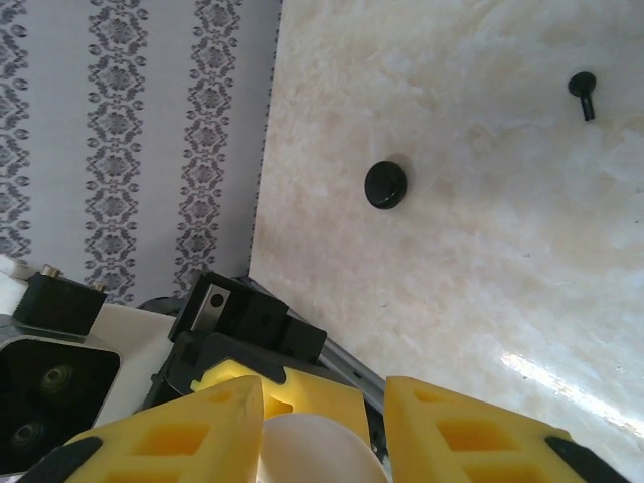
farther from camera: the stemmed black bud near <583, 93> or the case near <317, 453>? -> The stemmed black bud
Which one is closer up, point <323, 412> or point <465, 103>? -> Point <323, 412>
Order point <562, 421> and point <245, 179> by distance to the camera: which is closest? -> Point <562, 421>
